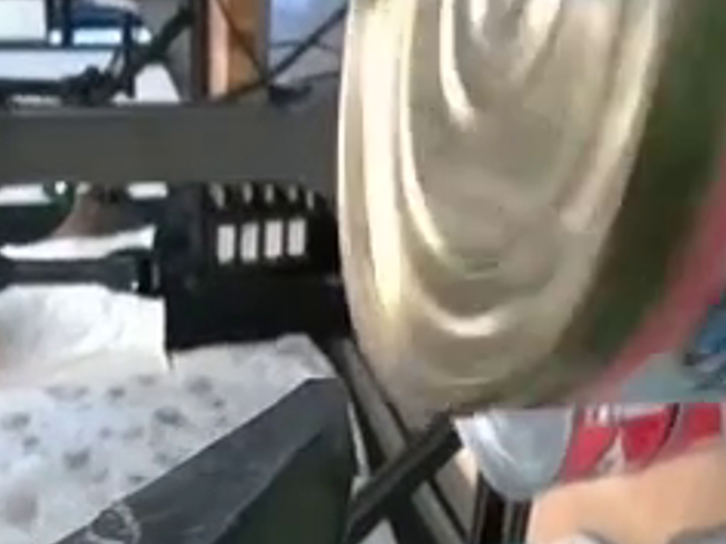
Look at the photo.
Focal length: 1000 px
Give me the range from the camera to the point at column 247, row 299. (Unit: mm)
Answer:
2020 mm, roughly.
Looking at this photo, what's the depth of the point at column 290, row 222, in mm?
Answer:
About 1908 mm from the camera.
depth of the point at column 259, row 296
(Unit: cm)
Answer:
The depth is 202.2 cm.
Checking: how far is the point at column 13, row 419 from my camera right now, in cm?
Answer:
Close to 366.0 cm.
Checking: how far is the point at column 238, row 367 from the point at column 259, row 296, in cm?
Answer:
Somewhere around 187.9 cm.
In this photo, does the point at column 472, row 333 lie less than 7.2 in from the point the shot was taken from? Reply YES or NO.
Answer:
YES
